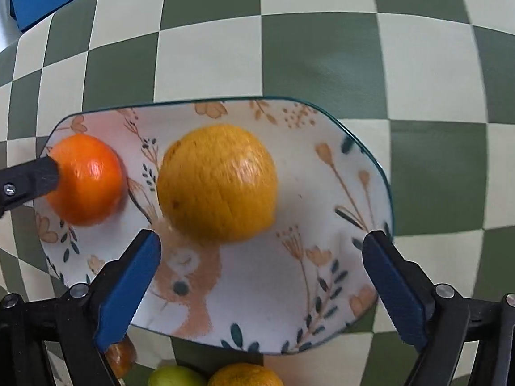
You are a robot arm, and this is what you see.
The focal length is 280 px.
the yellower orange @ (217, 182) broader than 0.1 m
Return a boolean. False
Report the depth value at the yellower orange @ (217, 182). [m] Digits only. 0.113
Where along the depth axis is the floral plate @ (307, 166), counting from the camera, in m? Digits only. 0.157
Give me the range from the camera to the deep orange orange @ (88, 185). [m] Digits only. 0.143
